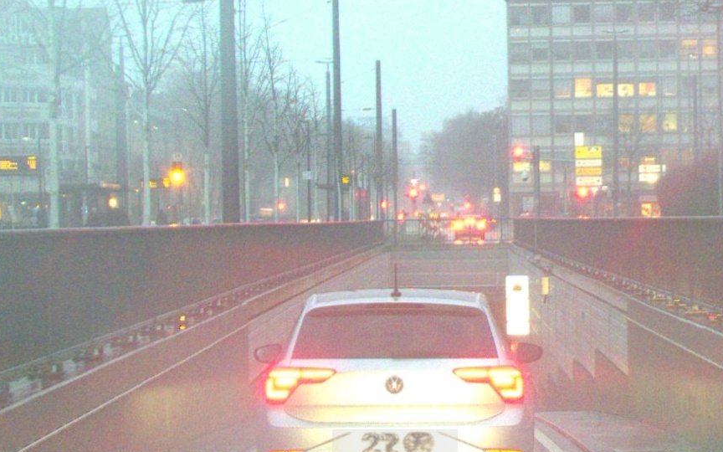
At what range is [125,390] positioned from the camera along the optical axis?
2087cm

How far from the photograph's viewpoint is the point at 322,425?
16.4 m

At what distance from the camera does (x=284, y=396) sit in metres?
16.5

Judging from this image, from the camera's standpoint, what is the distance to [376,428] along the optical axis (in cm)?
1641

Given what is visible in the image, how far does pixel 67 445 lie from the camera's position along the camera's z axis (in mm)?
17872

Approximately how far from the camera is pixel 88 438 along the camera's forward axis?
18.8m

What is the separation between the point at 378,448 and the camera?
16.4 meters

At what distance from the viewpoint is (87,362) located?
19.7 meters

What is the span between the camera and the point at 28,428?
1631 centimetres
